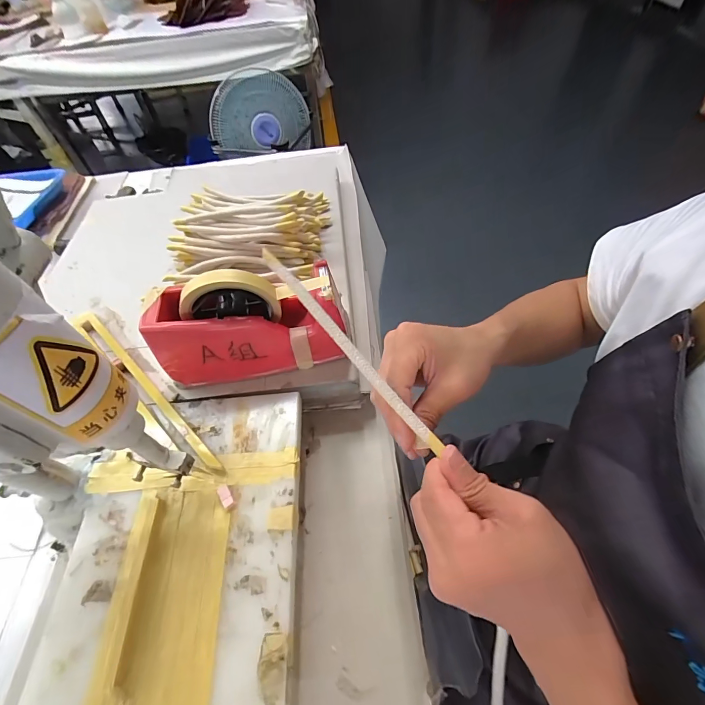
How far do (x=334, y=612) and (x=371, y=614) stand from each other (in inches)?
1.33

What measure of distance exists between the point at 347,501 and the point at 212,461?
0.145 m

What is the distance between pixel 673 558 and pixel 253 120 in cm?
169.6

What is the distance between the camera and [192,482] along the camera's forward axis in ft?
1.172

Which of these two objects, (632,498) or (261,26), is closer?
(632,498)

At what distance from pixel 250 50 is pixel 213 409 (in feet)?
5.449

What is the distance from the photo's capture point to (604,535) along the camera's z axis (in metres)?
0.272

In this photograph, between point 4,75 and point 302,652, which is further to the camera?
point 4,75

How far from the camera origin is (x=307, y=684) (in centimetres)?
30.9

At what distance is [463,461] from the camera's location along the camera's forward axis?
242 mm

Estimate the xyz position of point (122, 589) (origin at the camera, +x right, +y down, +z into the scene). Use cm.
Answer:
(-18.9, 19.5, 30.6)

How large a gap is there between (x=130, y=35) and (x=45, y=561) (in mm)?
1834

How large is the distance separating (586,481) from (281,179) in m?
0.702

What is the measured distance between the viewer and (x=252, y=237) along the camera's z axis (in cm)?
48.5

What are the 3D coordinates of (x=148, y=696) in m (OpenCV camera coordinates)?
(-0.146, 0.247, 0.267)

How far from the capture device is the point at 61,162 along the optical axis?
64.50 inches

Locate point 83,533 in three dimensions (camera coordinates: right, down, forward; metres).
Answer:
(-0.245, 0.164, 0.338)

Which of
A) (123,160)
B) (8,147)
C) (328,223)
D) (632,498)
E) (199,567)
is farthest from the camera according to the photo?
(123,160)

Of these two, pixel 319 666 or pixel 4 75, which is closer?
pixel 319 666

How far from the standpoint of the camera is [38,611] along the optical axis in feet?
1.181

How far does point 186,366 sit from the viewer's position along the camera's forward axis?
386mm

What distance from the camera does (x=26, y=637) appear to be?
0.349 metres

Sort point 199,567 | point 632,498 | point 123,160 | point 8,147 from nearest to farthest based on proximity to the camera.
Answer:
1. point 632,498
2. point 199,567
3. point 8,147
4. point 123,160
